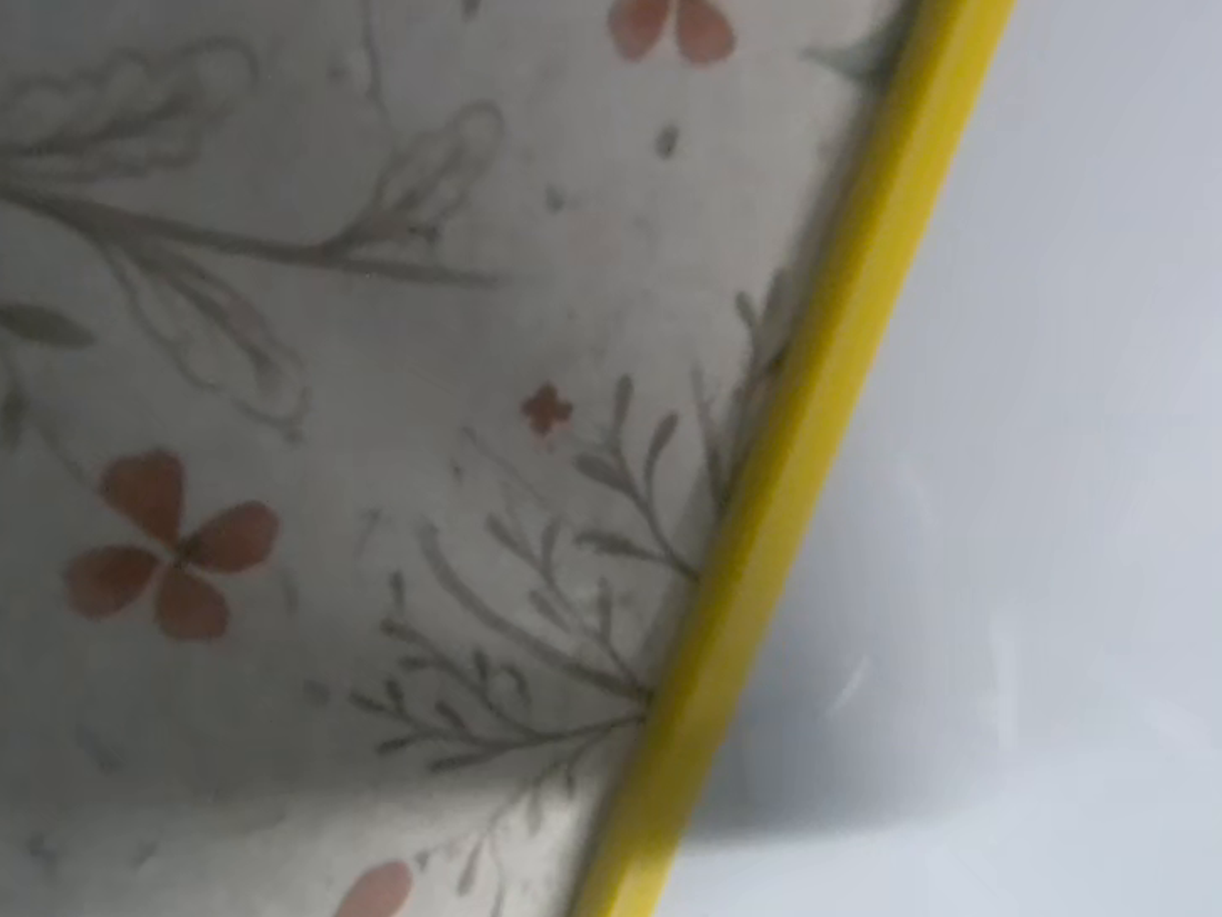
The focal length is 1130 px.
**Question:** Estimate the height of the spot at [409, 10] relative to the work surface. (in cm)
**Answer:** Approx. 0.0 cm

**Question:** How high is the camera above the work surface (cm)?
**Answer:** Approx. 8.2 cm

